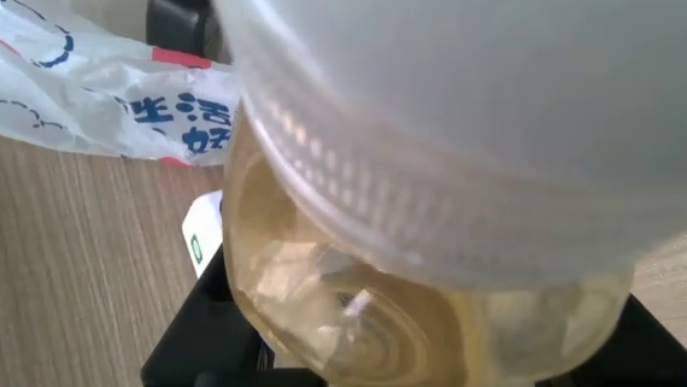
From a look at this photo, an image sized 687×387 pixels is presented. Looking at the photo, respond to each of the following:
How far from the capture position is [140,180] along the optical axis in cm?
28.2

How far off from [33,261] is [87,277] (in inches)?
1.20

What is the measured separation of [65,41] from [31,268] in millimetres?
141

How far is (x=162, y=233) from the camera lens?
10.75 inches

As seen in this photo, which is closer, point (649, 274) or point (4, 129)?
point (4, 129)

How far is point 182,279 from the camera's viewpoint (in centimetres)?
26.6

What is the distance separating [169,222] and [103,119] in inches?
3.04

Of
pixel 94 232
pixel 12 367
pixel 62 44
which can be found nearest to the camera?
pixel 62 44

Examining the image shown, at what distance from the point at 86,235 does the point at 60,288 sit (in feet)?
0.11

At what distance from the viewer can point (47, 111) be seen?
0.24m

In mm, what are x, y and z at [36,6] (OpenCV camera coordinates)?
(-130, -79, 172)

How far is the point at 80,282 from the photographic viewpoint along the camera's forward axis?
24.2 cm

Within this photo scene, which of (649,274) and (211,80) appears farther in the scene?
(649,274)

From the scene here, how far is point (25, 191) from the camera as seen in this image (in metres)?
0.25

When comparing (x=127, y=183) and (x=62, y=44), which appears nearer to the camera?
(x=62, y=44)

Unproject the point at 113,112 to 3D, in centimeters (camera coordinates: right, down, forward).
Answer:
(-13.6, -4.8, 23.8)

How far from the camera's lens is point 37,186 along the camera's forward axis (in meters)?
0.25

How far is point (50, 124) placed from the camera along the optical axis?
24.9cm

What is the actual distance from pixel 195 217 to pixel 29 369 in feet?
0.38

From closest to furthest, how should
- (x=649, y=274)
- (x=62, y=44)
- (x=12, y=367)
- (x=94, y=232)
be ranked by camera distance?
(x=62, y=44) → (x=12, y=367) → (x=94, y=232) → (x=649, y=274)

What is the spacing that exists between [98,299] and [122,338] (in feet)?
0.09

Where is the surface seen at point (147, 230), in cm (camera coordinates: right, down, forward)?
(-13.2, 2.6, 27.0)

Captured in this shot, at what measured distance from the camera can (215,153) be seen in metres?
0.26
